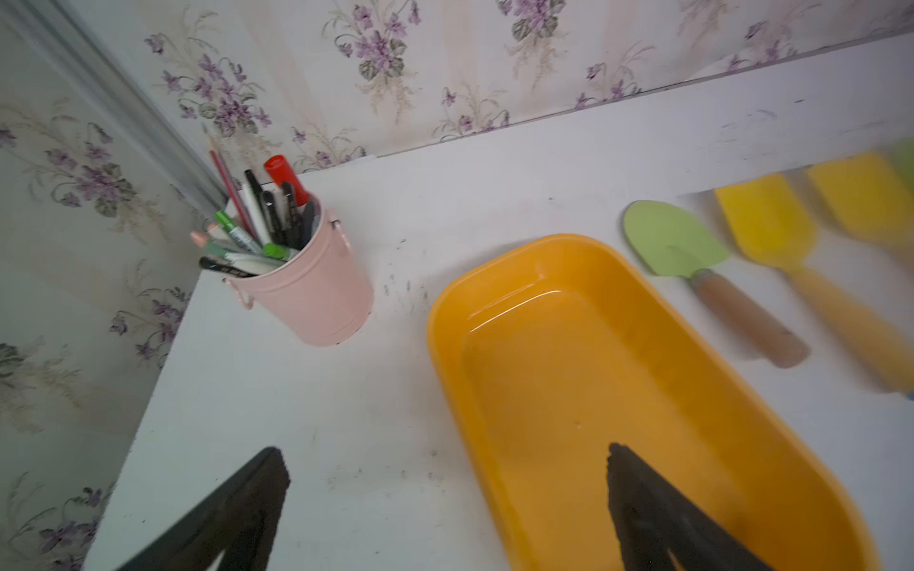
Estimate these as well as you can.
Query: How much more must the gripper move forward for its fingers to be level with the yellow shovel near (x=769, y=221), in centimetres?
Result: About 22.8 cm along the axis.
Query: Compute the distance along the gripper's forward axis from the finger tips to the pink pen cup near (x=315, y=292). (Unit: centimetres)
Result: Still 17.7 cm.
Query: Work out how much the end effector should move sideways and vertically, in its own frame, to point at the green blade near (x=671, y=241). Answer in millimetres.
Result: The sideways and vertical offset from the gripper's axis to the green blade near (x=671, y=241) is 218 mm to the right and 22 mm down.
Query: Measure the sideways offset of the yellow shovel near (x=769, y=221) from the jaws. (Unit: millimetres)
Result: 298 mm to the right.
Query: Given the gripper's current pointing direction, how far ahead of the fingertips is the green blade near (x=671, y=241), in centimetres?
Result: 23.8 cm in the pointing direction.
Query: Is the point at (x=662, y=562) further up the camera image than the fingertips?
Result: Nope.
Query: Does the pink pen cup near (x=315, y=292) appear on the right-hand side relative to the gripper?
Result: Nope.
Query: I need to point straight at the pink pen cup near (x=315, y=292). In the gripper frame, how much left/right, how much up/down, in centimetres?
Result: In the tool frame, pointing the fingers straight at the pink pen cup near (x=315, y=292) calls for a shift of 11.6 cm to the left and 4.3 cm down.
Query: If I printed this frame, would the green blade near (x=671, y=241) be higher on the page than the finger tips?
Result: Yep.
